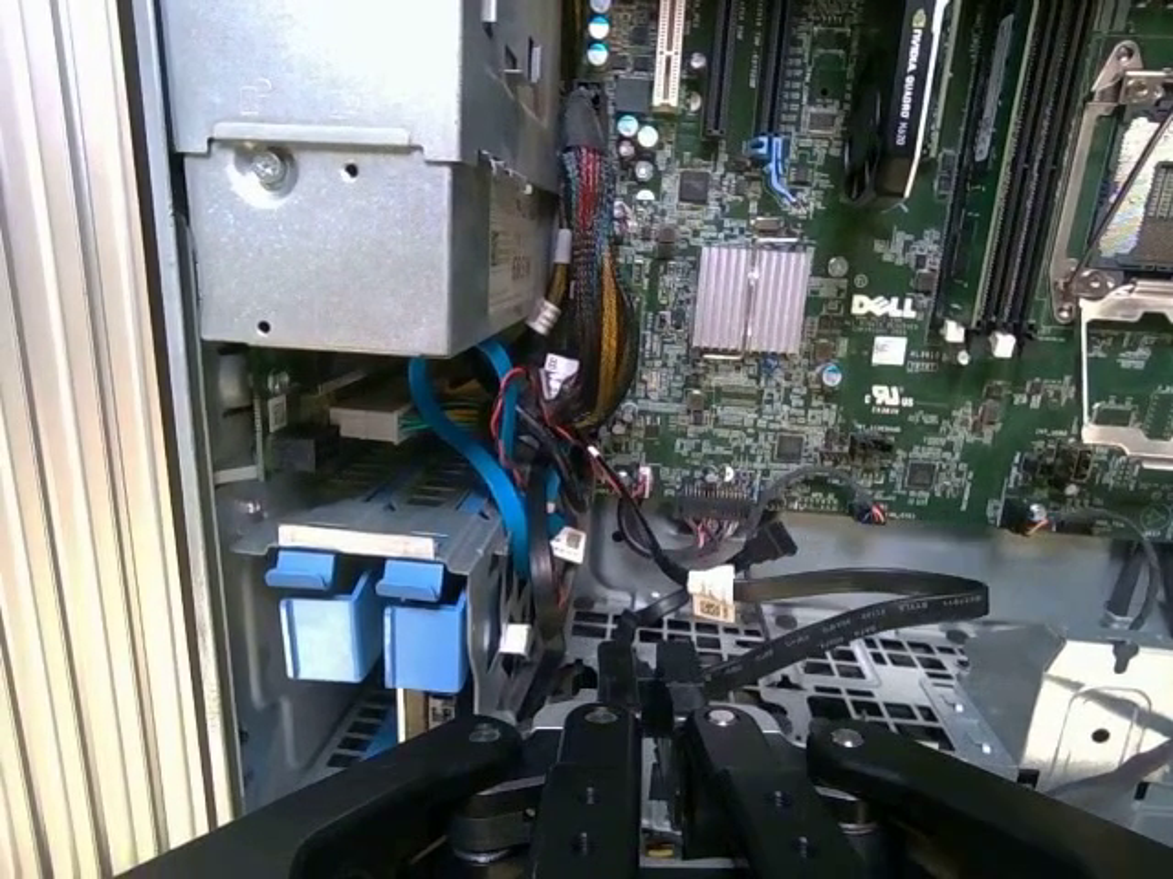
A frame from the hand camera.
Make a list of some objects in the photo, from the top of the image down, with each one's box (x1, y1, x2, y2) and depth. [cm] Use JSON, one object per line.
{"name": "black memory slot", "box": [704, 0, 740, 137], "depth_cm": 27.0}
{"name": "green computer motherboard", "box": [590, 0, 1173, 538], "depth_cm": 29.8}
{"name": "black memory slot", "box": [753, 0, 792, 136], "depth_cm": 26.6}
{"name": "silver metal power supply", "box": [161, 0, 561, 355], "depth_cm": 16.0}
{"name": "black memory slot", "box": [982, 0, 1096, 335], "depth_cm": 25.7}
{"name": "black memory slot", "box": [931, 4, 999, 330], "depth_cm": 27.5}
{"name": "silver metal bracket", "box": [1050, 40, 1173, 324], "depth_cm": 26.3}
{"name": "multicolored wire bundle", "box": [550, 86, 640, 430], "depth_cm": 23.3}
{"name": "silver heat sink", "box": [693, 245, 814, 355], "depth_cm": 29.1}
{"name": "silver metal bracket", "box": [1080, 282, 1173, 471], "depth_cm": 27.7}
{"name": "black flat cable", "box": [524, 465, 565, 645], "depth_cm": 22.7}
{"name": "black flat cable", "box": [704, 570, 990, 698], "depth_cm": 18.5}

